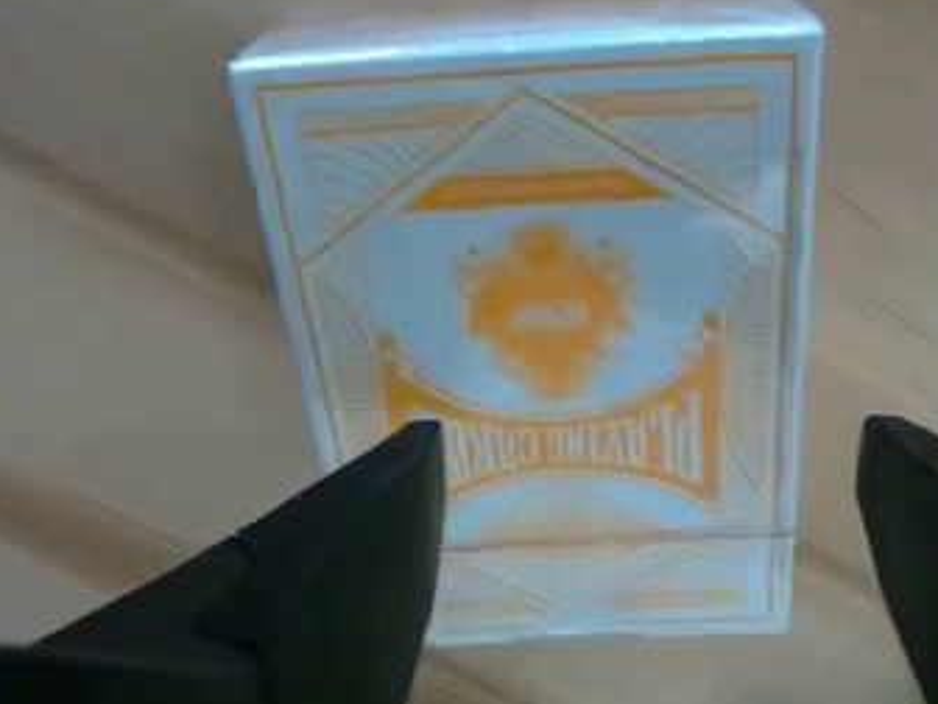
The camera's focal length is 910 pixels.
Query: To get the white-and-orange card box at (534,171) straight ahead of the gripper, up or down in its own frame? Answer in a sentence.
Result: It's up in the gripper's frame.
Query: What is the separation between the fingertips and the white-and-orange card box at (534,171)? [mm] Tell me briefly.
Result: roughly 37 mm
